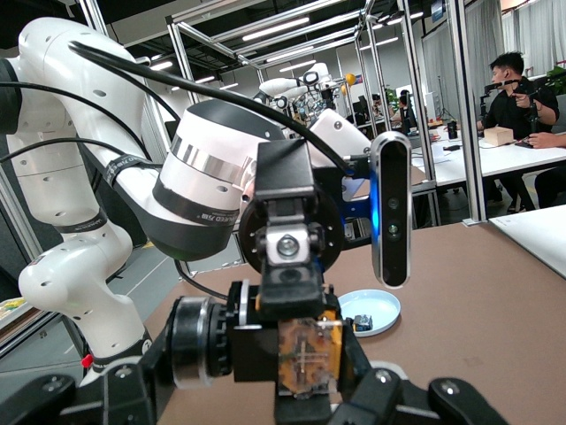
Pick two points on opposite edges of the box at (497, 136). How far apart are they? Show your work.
Physical size ≈ 18.1 cm
Edge pixels: (484, 136), (512, 136)
Size in the image = 512 - 484 = 28 px
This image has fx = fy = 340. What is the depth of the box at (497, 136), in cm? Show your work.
Distance from the camera = focal length * physical size / size in the image = 340 * 18.1 / 28 = 219.8 cm
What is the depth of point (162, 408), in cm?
12.5
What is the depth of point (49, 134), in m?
0.53
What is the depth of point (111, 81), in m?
0.42
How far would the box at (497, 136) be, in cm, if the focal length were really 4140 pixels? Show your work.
Distance from the camera = focal length * physical size / size in the image = 4140 * 18.1 / 28 = 2676.2 cm
